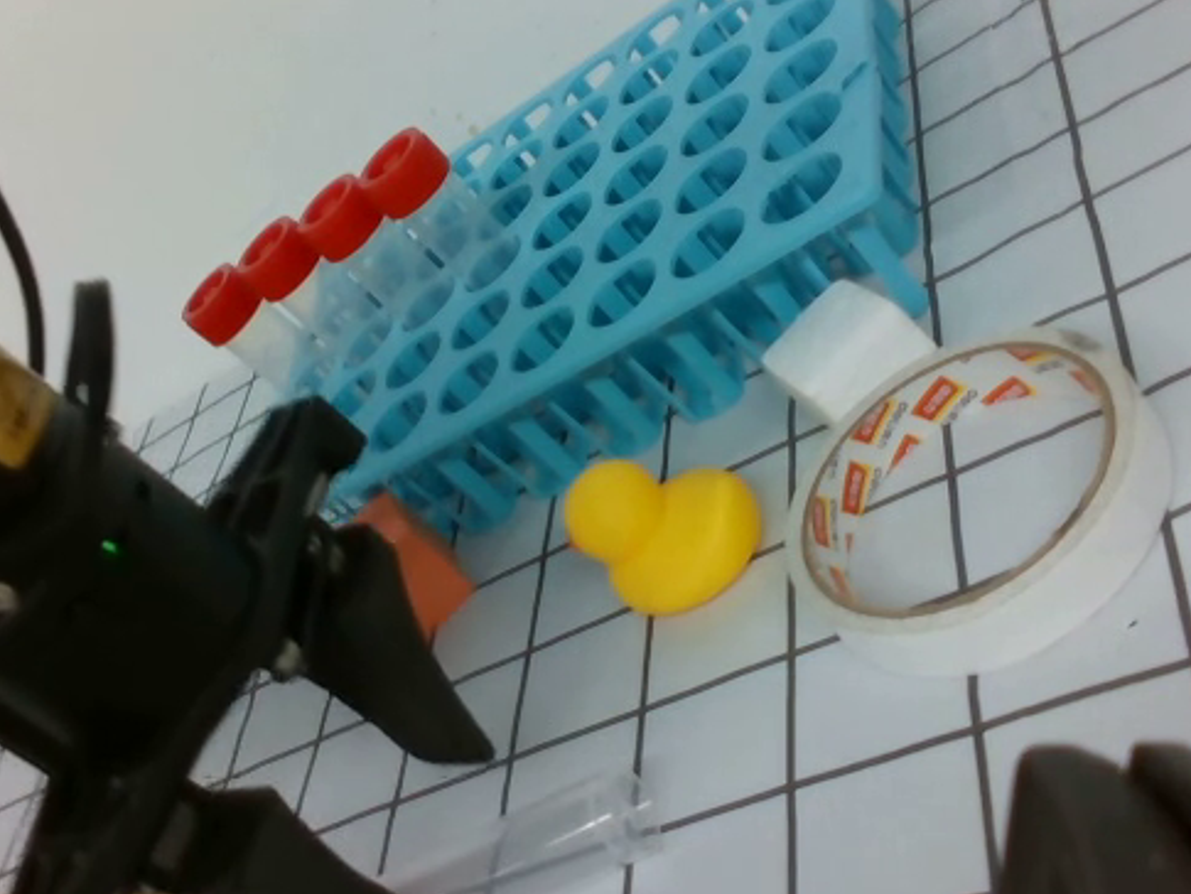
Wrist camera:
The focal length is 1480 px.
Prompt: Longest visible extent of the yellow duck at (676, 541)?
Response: 5.3 cm

